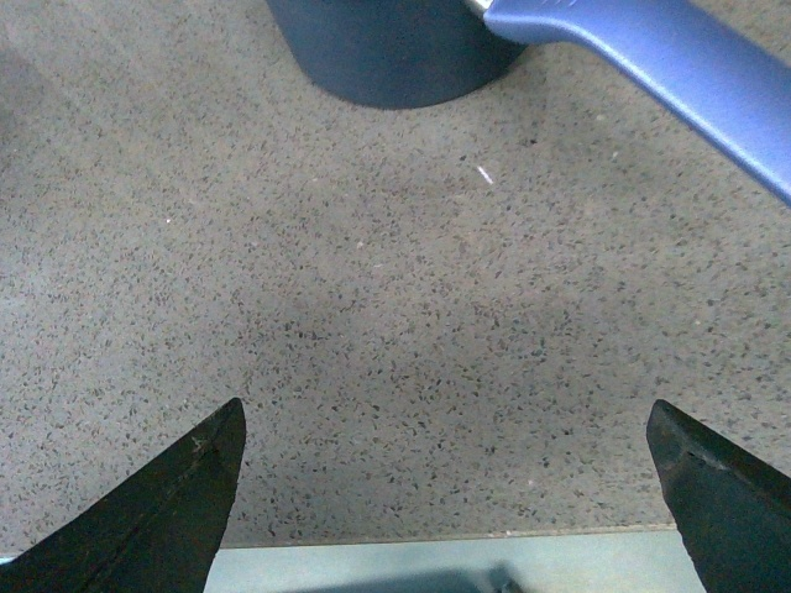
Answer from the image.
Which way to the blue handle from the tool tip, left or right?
Right.
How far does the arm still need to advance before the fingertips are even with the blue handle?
8.2 centimetres.
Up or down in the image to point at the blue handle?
Up.
